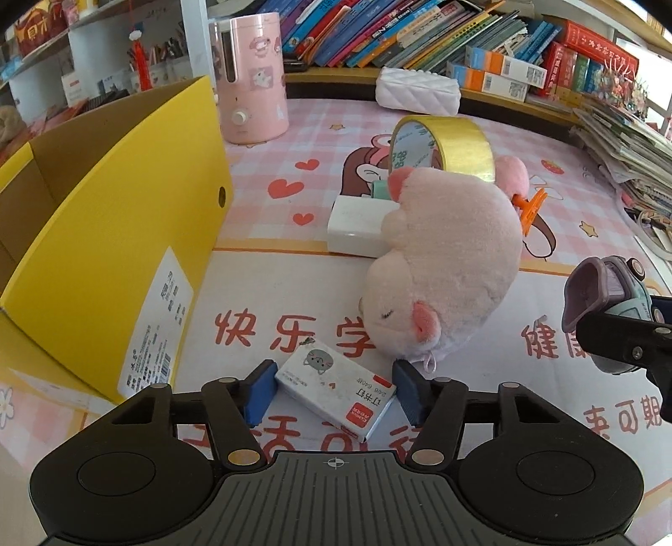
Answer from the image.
Which object, the small white staple box at (x=336, y=388) or the tabletop at (x=315, y=143), has more distance to the camera?
The tabletop
What's the distance from my viewpoint to the fluffy pink plush pig at (x=445, y=260)?
Approx. 136 millimeters
Please report the distance between the lens and the open yellow cardboard box at (x=126, y=235).
Approx. 117 millimeters
How much distance separates the camera from the spot at (x=274, y=300)?
Approx. 196 millimeters
Need depth of the table at (x=483, y=374) from the camera.
Approx. 163 millimeters
How far does the spot at (x=602, y=234) lie from the point of view of this shot?
Approx. 250 millimeters
